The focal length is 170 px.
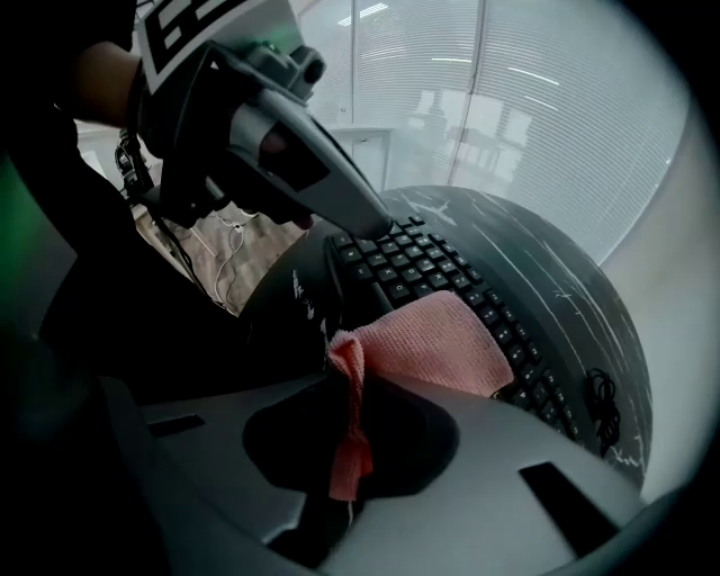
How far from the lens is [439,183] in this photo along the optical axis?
1.06 meters

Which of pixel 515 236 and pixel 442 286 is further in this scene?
pixel 515 236

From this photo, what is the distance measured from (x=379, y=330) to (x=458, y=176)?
1.29 m

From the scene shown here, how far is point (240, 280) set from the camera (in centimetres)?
104.4

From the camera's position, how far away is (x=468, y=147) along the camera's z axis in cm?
76.9

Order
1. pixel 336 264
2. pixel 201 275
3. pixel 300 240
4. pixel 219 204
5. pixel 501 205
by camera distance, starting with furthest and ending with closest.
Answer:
pixel 201 275
pixel 501 205
pixel 300 240
pixel 336 264
pixel 219 204

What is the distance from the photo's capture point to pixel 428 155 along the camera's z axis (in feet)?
3.26

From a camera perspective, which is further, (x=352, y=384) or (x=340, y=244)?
(x=340, y=244)

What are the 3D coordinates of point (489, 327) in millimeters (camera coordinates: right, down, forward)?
(102, 34, 112)

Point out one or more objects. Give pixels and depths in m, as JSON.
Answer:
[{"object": "cloth", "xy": [432, 343], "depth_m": 0.115}, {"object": "keyboard", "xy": [428, 266], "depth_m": 0.149}]

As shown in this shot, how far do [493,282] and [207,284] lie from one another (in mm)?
1540

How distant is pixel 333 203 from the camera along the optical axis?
0.08m

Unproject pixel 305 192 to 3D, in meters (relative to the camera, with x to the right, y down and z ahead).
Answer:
(-0.027, -0.046, 0.077)

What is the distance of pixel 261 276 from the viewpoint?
1.07 metres

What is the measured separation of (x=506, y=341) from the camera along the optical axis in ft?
0.34

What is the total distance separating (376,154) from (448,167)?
0.67 m

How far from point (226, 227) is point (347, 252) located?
189.7 cm

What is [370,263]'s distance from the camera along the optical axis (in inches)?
6.04
